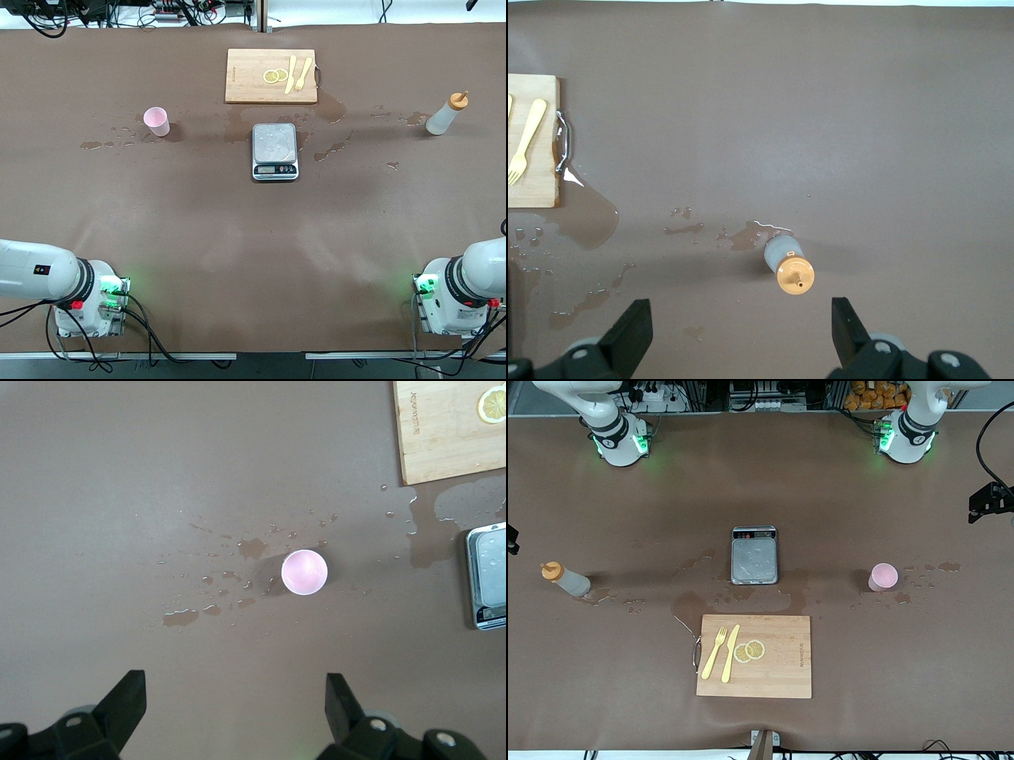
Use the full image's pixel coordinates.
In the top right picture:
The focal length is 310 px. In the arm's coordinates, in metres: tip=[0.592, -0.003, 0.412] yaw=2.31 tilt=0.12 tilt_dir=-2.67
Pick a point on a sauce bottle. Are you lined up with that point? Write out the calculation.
Sauce bottle: pixel (790, 266)
Where the gripper would land: (748, 223)
Offset right in the image: about 0.060 m
Offset up in the image: about -0.045 m
Image right, in the arm's axes = (cos(yaw), sin(yaw)) = (cos(2.31), sin(2.31)) = (-0.674, 0.739)
Image up, in the arm's axes = (-sin(yaw), cos(yaw)) = (-0.739, -0.674)
Move = offset right * image right + offset up * image up = 0.060 * (-0.674, 0.739) + (-0.045) * (-0.739, -0.674) = (-0.007, 0.075) m
Goal = tip + move = (0.592, -0.003) + (-0.007, 0.075) = (0.585, 0.072) m
Length of the move = sqrt((-0.007)^2 + 0.075^2) = 0.075 m
Lined up (within 0.02 m)? 0.075 >= 0.02, so no
